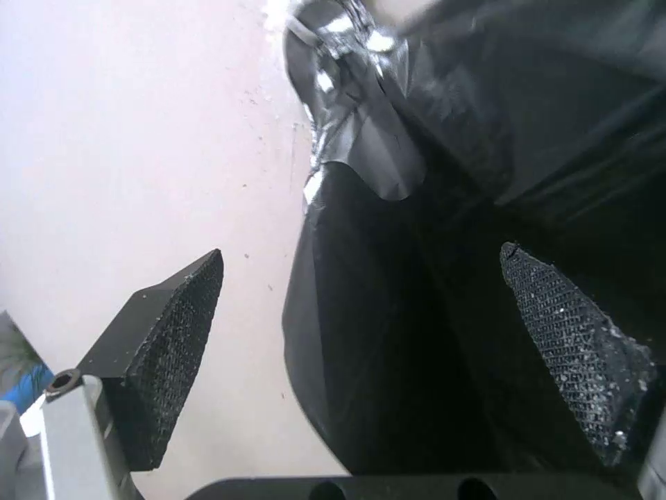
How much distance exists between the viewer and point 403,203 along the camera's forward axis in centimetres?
20.4

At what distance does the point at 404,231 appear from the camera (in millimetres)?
199

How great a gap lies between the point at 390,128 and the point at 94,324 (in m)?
0.827

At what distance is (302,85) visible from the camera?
0.217m

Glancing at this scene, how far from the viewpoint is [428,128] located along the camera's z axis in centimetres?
16.9

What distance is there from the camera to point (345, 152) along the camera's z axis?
218 millimetres

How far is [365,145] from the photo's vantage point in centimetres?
21.2

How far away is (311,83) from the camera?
0.215 metres

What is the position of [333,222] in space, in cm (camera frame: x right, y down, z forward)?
(0.0, -1.3, 19.9)

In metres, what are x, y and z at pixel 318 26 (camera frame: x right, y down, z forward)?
(-0.010, -0.106, 0.208)

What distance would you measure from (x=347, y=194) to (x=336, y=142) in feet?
0.095

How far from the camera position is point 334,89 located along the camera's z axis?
214 mm

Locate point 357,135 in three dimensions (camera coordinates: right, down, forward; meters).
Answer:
(0.015, -0.056, 0.215)

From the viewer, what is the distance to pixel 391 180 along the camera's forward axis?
0.666 feet
